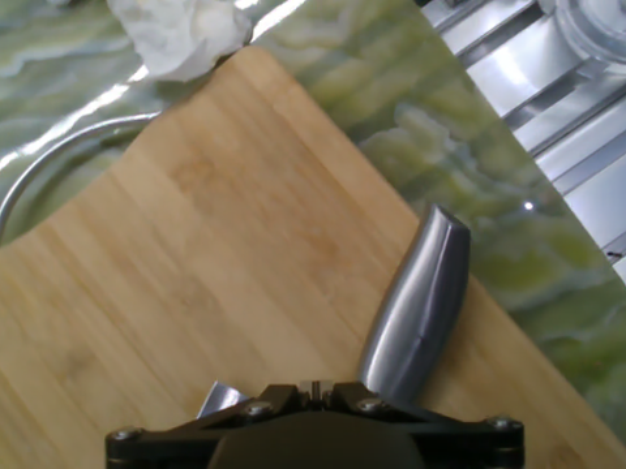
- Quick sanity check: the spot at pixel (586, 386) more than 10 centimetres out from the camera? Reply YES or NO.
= YES.
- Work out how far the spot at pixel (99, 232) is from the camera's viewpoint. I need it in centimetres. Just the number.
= 28.5
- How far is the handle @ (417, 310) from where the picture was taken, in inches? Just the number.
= 9.8
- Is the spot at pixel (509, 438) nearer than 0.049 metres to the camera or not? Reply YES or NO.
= NO.
